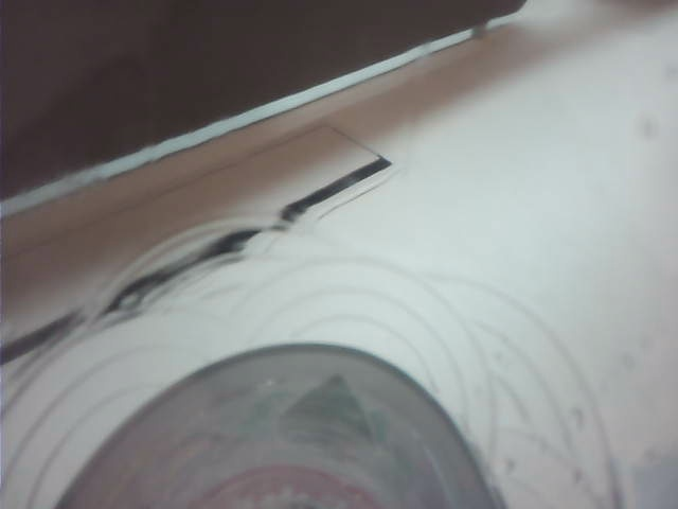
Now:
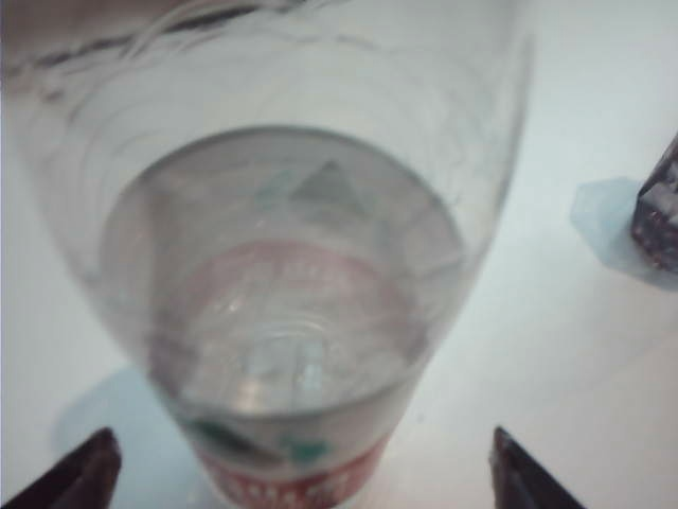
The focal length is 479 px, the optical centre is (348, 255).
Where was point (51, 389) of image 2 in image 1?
out of view
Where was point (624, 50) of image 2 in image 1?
[628, 244]
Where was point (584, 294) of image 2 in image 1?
out of view
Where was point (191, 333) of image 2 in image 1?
out of view
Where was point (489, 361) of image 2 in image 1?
out of view
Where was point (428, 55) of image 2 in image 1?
[417, 288]
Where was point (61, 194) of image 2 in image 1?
out of view
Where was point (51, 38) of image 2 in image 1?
out of view
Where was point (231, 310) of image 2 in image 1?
out of view
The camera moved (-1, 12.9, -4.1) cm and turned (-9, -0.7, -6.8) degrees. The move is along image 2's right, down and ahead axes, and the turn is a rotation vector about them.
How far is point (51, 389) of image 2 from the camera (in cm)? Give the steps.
Same point in image 1: out of view, so can't triangulate
Estimated depth ≈ 19.2 cm
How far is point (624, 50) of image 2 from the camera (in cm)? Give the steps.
Same point in image 1: (628, 244)
Lens distortion: small
With the camera's turn undone = (628, 244) rotated by (9, 0.7, 6.8) degrees = (643, 202)
Disparity in y = 202 - 50 = 152 px
Pixels from centre = 202 - 255 = -53 px
Depth = (focal length · move down - pixels from centre · move ahead) / disparity = (479 · 12.9 - (-53) · (-4.1)) / 152 = (6179.1 - 217.3) / 152 = 5961.8 / 152 = 39.2 cm
